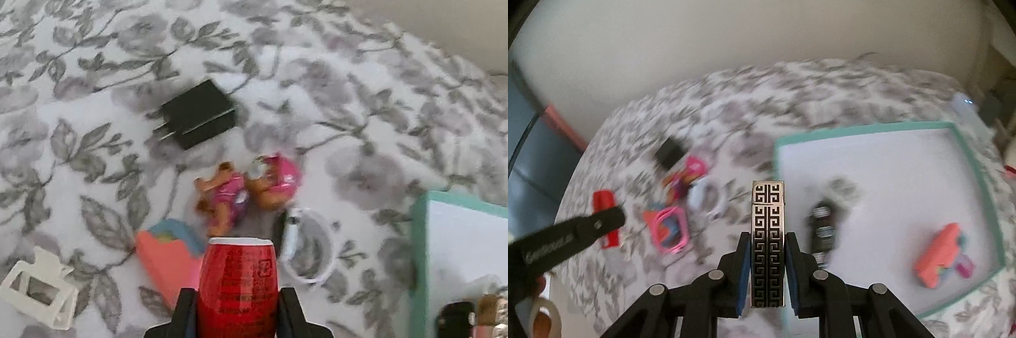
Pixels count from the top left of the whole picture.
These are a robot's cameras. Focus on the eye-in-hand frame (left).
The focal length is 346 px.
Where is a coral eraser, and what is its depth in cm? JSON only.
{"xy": [168, 268], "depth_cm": 22.3}
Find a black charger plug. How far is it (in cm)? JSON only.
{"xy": [199, 114], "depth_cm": 27.0}
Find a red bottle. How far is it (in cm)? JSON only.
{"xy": [238, 307], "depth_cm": 10.3}
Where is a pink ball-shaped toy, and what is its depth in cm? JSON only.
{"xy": [278, 179], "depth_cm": 24.1}
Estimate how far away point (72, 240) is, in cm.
24.5
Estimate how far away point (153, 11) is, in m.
0.366
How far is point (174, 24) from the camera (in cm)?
35.6
